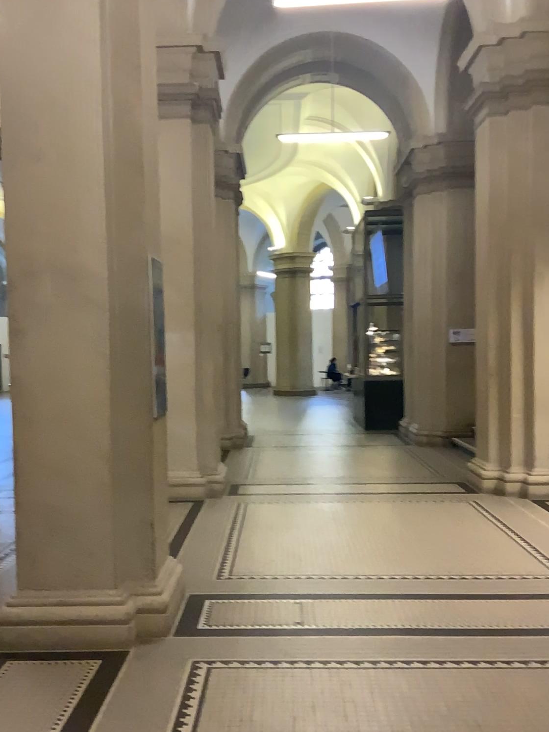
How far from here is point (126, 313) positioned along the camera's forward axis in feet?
14.0

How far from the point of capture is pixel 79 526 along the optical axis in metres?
4.15

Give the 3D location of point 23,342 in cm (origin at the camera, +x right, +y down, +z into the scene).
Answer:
(-132, -12, 411)

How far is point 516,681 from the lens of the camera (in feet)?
11.8

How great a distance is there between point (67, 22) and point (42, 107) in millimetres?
466

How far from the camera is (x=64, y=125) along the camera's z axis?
13.5 feet

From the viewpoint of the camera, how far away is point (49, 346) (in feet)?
13.4

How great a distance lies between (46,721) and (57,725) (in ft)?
0.21

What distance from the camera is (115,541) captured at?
417cm

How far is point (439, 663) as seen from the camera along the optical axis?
3809 mm

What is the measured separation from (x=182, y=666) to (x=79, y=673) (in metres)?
0.49

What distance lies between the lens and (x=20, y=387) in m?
4.12

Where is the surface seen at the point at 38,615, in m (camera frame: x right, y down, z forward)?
(-1.23, 1.29, 4.01)

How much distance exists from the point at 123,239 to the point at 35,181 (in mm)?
538

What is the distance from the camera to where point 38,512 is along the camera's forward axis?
13.5 ft

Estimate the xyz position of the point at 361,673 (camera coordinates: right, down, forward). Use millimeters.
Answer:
(416, 1459, 3680)
